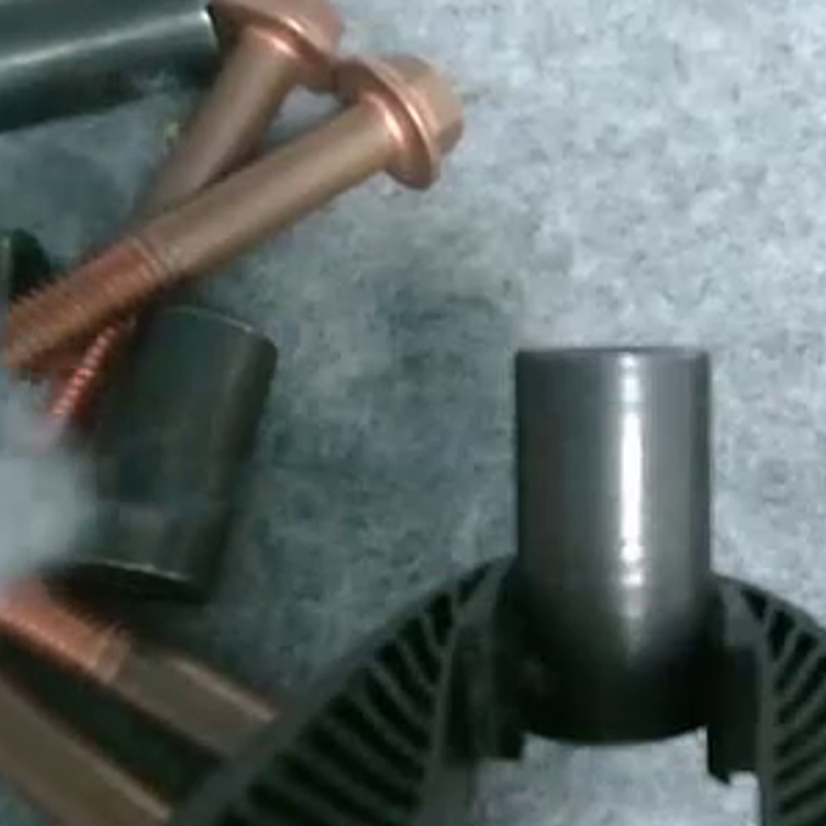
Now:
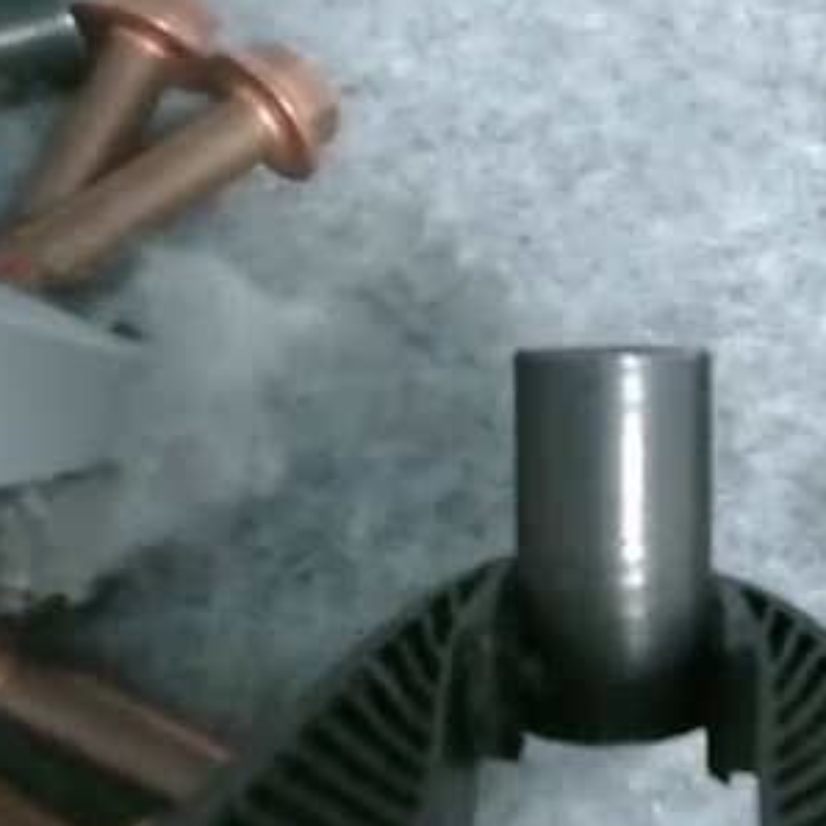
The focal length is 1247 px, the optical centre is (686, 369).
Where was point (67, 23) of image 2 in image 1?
[203, 20]
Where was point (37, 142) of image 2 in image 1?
[168, 136]
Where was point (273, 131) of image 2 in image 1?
[398, 139]
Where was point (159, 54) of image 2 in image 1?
[289, 54]
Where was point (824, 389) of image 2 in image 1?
out of view
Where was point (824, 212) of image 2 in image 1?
out of view
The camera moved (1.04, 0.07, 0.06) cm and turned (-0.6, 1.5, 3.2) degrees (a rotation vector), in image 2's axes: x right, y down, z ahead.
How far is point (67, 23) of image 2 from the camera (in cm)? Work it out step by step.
In image 1: (203, 20)
Lens distortion: small
Without the rotation = (203, 20) rotated by (0.6, -1.5, -3.2) degrees = (144, 31)
Disparity in x = 144 - 67 = 77 px
Pixels from centre = 144 - 686 = -542 px
Depth = (focal length · move right - pixels from centre · move ahead) / disparity = (1247 · 1.04 - (-542) · 0.06) / 77 = (1296.88 - (-32.52)) / 77 = 1329.4 / 77 = 17.3 cm
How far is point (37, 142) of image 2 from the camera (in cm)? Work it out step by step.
In image 1: (168, 136)
Lens distortion: small
Without the rotation = (168, 136) rotated by (0.6, -1.5, -3.2) degrees = (115, 150)
Disparity in x = 115 - 37 = 78 px
Pixels from centre = 115 - 686 = -571 px
Depth = (focal length · move right - pixels from centre · move ahead) / disparity = (1247 · 1.04 - (-571) · 0.06) / 78 = (1296.88 - (-34.26)) / 78 = 1331.14 / 78 = 17.1 cm
